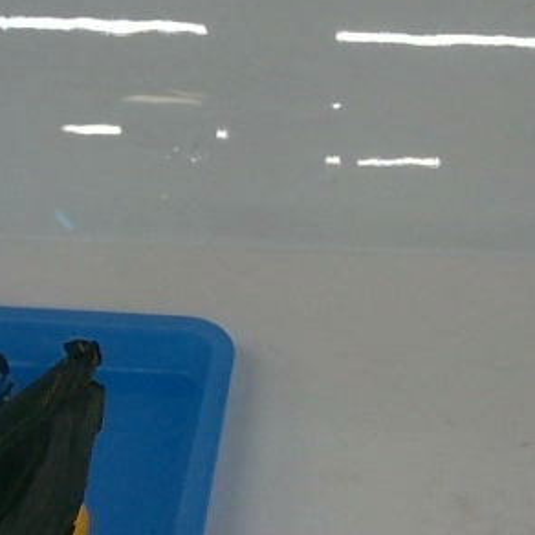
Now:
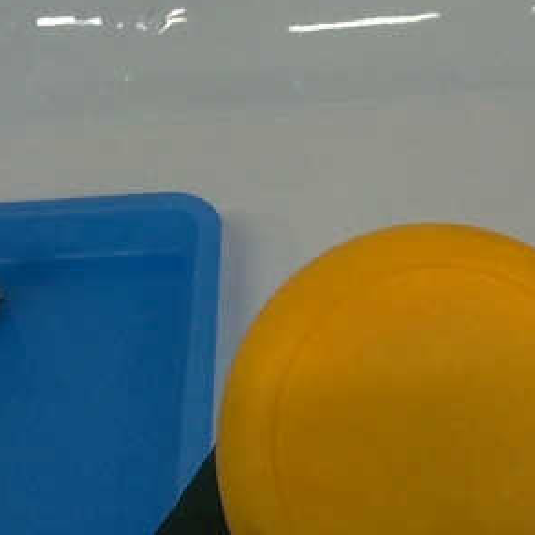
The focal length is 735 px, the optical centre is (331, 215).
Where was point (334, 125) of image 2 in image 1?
[353, 265]
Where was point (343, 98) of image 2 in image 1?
[364, 238]
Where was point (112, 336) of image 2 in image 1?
[115, 452]
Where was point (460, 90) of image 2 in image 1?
[477, 245]
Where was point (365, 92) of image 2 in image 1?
[386, 236]
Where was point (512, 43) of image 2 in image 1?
[530, 206]
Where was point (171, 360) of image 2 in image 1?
[169, 484]
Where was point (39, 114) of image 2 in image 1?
[75, 220]
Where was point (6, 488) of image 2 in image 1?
out of view
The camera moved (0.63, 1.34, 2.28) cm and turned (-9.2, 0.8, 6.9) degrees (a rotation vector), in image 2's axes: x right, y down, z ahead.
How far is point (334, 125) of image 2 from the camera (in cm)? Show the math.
Match in image 1: (353, 265)
Lens distortion: small
Corrected for the turn = (353, 265) rotated by (9.2, -0.8, -6.9) degrees = (342, 145)
Parallax in y = 145 - 125 = 20 px
Pixels from centre = 145 - 215 = -70 px
Depth = (focal length * move down - pixels from centre * move ahead) / parallax = (735 * 1.34 - (-70) * 2.28) / 20 = (984.9 - (-159.6)) / 20 = 1144.5 / 20 = 57.2 cm
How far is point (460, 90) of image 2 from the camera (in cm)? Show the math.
Match in image 1: (477, 245)
Lens distortion: small
Corrected for the turn = (477, 245) rotated by (9.2, -0.8, -6.9) degrees = (463, 110)
Parallax in y = 110 - 90 = 20 px
Pixels from centre = 110 - 215 = -105 px
Depth = (focal length * move down - pixels from centre * move ahead) / parallax = (735 * 1.34 - (-105) * 2.28) / 20 = (984.9 - (-239.4)) / 20 = 1224.3 / 20 = 61.2 cm
